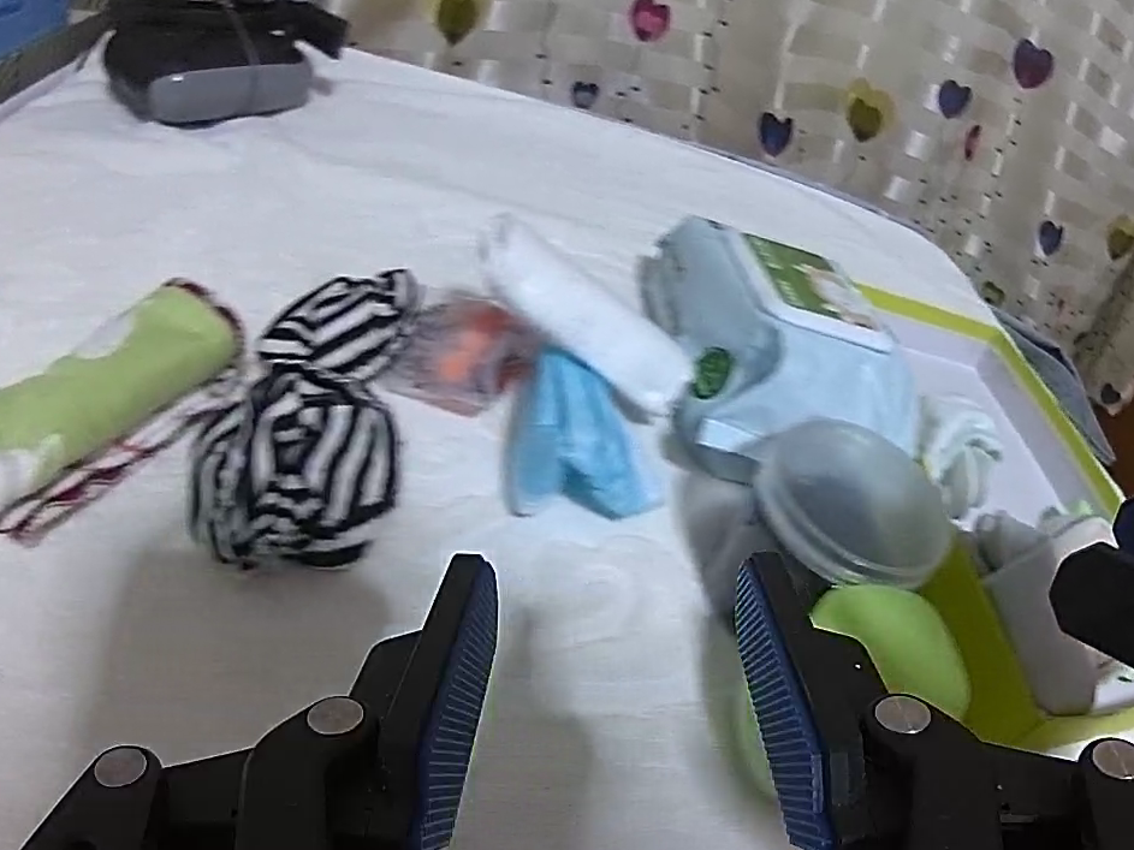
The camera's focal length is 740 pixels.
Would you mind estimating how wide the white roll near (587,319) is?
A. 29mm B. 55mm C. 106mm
A.
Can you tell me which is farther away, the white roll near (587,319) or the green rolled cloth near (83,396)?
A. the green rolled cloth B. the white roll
B.
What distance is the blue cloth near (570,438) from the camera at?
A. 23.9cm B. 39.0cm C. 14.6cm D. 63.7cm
A.
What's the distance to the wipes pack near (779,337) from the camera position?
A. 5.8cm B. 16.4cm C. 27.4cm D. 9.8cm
C.
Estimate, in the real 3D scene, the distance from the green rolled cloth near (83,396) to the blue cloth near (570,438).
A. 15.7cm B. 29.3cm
A.
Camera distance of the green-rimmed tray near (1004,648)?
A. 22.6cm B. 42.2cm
A.
